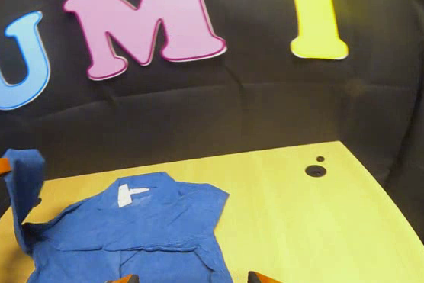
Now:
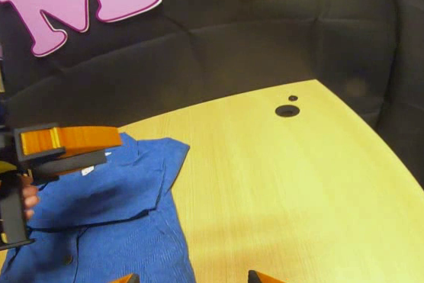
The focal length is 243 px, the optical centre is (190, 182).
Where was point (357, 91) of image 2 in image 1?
[373, 152]
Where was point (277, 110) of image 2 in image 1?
[307, 170]
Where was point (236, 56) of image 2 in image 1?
[277, 114]
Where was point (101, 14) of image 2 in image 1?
[166, 52]
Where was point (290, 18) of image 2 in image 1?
[330, 82]
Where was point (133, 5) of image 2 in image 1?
[198, 49]
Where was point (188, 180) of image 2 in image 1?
[229, 225]
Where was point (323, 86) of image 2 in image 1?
[345, 148]
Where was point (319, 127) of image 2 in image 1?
[342, 188]
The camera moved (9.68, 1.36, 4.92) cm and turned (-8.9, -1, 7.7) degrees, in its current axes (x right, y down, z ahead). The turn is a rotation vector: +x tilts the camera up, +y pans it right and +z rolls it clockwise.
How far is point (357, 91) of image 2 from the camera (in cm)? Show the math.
Match in image 1: (373, 152)
Lens distortion: too large to triangulate
Depth ≈ 54.0 cm
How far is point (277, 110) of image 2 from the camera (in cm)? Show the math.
Match in image 1: (307, 170)
Lens distortion: too large to triangulate
Depth ≈ 50.2 cm
